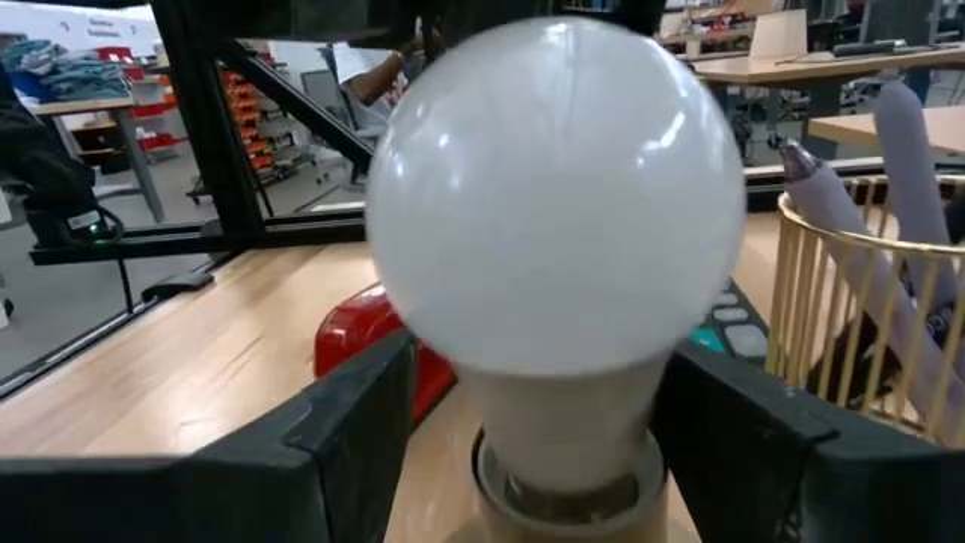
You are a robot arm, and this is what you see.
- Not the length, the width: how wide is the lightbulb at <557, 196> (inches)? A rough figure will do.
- roughly 2 inches
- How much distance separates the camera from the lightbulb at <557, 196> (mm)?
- roughly 56 millimetres
